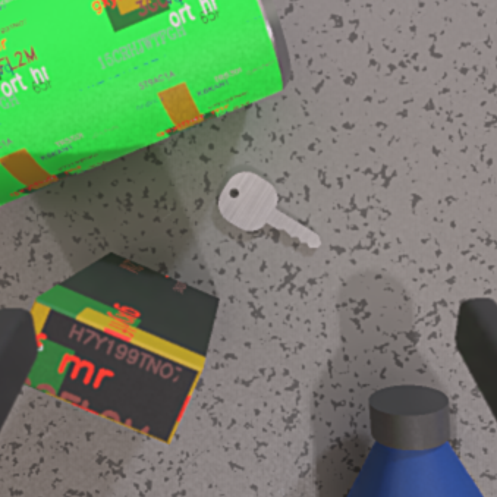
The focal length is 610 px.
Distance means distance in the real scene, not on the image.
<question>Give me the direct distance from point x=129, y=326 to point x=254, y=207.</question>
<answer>Approx. 3.6 inches</answer>
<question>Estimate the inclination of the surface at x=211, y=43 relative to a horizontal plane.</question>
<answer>Approx. 27 deg</answer>
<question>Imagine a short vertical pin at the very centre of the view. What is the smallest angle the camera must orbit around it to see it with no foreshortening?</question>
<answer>Approx. 82 deg</answer>
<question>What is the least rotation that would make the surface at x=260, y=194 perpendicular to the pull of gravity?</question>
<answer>Approx. 0 deg</answer>
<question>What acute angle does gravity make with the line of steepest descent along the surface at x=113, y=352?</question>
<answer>Approx. 90 deg</answer>
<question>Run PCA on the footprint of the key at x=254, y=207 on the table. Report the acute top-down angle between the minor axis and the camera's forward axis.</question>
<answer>Approx. 32 deg</answer>
